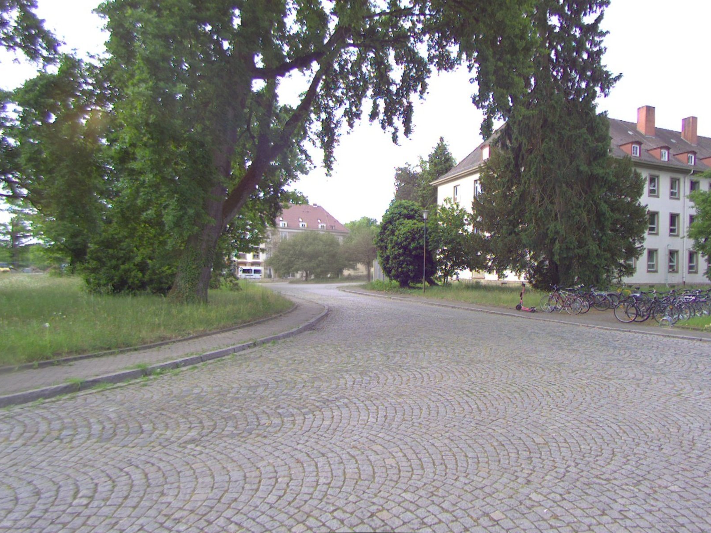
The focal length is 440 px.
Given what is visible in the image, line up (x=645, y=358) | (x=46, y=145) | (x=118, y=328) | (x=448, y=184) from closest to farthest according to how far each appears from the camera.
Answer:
(x=645, y=358), (x=118, y=328), (x=46, y=145), (x=448, y=184)

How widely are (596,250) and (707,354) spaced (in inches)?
633

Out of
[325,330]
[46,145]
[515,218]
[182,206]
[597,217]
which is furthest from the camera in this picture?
[515,218]

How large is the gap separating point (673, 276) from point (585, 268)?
28.1 meters

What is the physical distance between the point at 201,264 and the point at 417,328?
832 centimetres

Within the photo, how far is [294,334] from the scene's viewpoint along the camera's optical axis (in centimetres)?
1089

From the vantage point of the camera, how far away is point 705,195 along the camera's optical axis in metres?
29.6

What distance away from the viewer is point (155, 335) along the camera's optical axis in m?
9.19

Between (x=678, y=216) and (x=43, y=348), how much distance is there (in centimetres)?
5214

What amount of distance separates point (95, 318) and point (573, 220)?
2643 cm

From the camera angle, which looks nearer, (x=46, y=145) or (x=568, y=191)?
(x=46, y=145)

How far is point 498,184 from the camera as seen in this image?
25888 millimetres

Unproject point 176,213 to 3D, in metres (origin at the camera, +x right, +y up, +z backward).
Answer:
(-3.79, 1.08, -9.42)

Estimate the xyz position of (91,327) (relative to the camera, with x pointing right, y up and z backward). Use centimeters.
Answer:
(-529, -117, -896)

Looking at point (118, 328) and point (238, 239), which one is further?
point (238, 239)

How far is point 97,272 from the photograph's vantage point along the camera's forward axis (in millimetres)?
20395

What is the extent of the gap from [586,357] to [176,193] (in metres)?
8.61

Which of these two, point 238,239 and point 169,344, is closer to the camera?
point 169,344

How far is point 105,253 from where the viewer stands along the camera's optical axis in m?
21.0

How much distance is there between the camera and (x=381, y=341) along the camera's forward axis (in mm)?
9422

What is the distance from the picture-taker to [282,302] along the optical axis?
17.2 metres

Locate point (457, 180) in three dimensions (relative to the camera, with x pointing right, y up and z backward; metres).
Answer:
(11.25, 9.13, -48.07)

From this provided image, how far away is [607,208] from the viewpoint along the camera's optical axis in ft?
86.1
